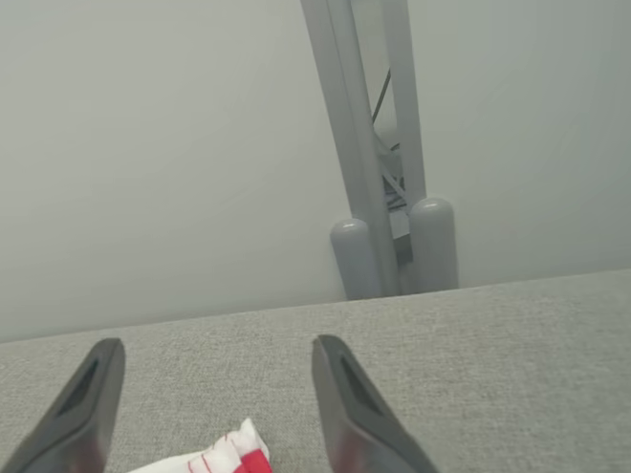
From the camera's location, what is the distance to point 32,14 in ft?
1.32

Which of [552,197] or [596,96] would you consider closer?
[596,96]

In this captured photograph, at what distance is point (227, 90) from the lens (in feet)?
1.41

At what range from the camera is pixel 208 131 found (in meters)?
0.45

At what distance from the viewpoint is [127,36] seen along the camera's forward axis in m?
0.41

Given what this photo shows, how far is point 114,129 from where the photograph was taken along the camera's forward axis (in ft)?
1.50

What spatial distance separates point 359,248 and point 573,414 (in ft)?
1.13

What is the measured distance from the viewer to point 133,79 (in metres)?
0.43

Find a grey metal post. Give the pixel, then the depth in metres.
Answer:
(357, 119), 0.441 metres

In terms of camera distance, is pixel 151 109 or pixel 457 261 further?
pixel 457 261

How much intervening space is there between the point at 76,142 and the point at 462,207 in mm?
384

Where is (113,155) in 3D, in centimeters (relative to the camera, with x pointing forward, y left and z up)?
(47.0, 20.6, 8.6)

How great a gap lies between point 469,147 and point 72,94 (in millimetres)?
366

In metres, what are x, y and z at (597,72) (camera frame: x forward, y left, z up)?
(0.411, -0.202, 0.118)

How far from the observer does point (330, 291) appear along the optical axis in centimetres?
54.8

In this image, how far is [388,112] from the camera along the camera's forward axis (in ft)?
1.44

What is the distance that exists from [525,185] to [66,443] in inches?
18.35
